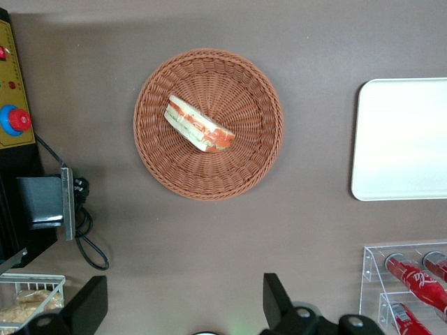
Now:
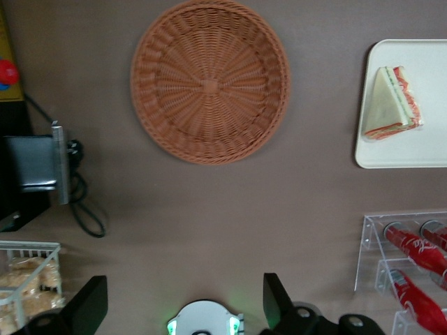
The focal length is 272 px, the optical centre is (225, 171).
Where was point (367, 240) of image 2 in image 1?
[368, 272]
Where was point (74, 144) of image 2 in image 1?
[80, 182]
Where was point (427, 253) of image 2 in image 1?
[428, 287]
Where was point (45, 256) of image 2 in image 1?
[50, 289]
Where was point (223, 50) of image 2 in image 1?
[219, 93]
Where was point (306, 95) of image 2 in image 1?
[301, 132]
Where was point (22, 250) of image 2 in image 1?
[29, 283]
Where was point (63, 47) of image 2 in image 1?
[73, 93]
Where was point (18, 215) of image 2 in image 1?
[26, 252]
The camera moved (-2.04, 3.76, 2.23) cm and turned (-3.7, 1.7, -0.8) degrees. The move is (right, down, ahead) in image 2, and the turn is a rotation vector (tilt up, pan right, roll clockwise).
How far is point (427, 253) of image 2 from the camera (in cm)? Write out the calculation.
Match in image 1: (428, 287)
Lens distortion: small
Without the rotation = (428, 287) rotated by (3.7, -1.7, 0.8) degrees = (409, 267)
Disparity in x = 409 - 427 = -18 px
Pixels from centre = 409 - 225 = 184 px
Depth = (focal length · move right - pixels from centre · move ahead) / disparity = (272 · (-2.04) - 184 · 2.23) / (-18) = (-554.88 - 410.32) / (-18) = -965.2 / (-18) = 53.6 cm
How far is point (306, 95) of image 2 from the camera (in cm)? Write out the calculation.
Match in image 1: (301, 132)
Lens distortion: small
Without the rotation = (301, 132) rotated by (3.7, -1.7, 0.8) degrees = (294, 115)
Disparity in y = 115 - 95 = 20 px
Pixels from centre = 115 - 171 = -56 px
Depth = (focal length · move down - pixels from centre · move ahead) / disparity = (272 · 3.76 - (-56) · 2.23) / 20 = (1022.72 - (-124.88)) / 20 = 1147.6 / 20 = 57.4 cm
